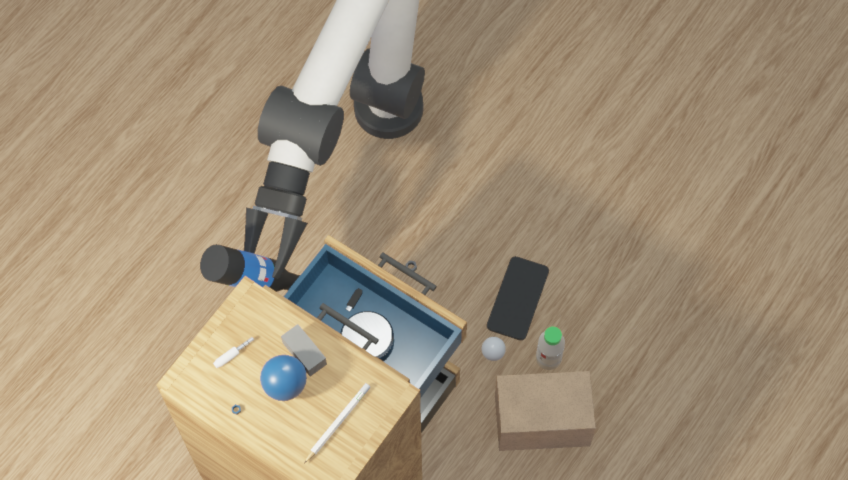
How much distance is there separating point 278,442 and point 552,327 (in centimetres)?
63.0

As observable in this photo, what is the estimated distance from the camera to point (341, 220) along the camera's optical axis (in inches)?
109.70

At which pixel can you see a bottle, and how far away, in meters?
(241, 265), 2.375 meters

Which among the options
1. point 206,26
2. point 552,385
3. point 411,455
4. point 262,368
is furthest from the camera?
point 206,26

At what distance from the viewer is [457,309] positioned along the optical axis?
2706 millimetres

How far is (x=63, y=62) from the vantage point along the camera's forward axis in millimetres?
2942

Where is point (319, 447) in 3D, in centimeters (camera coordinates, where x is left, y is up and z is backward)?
(14.9, -29.5, -212.0)

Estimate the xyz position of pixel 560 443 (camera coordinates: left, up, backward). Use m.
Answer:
(-0.235, -0.350, -2.568)

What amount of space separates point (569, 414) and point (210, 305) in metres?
0.687

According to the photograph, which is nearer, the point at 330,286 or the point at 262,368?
the point at 262,368

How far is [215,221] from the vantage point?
2.787 metres

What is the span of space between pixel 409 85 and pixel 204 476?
797 millimetres

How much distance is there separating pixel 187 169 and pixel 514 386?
0.775 meters

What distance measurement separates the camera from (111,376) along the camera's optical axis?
2654mm

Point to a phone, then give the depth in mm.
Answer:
(517, 298), 2706 mm

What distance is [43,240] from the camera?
2772 mm

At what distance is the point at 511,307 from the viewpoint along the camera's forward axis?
8.853 ft

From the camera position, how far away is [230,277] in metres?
2.365

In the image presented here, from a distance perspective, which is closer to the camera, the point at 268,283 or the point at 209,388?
the point at 209,388
